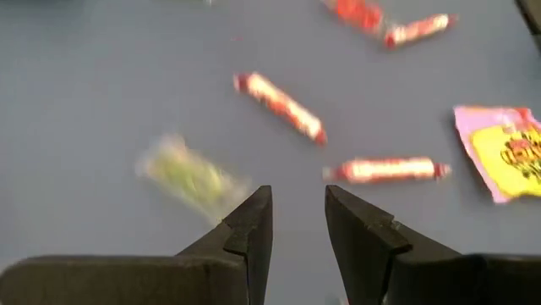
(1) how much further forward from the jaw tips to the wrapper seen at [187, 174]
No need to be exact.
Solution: 6 centimeters
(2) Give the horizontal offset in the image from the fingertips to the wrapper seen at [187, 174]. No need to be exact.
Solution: 6 centimeters to the left
